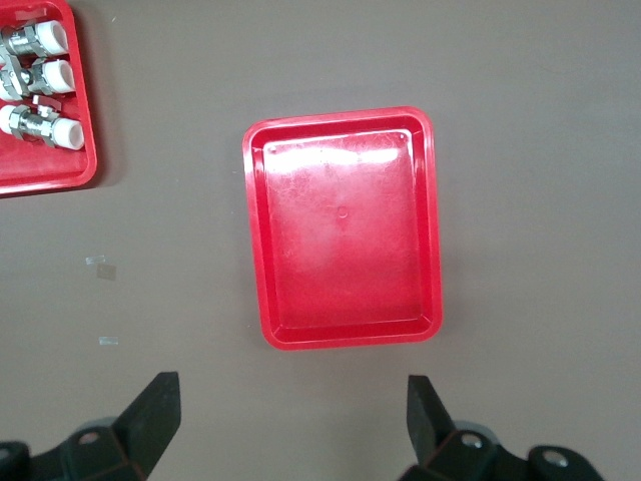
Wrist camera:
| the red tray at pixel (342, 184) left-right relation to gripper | right |
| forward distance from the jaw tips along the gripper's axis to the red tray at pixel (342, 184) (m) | 0.42 |
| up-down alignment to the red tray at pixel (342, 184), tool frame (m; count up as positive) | 0.10 |
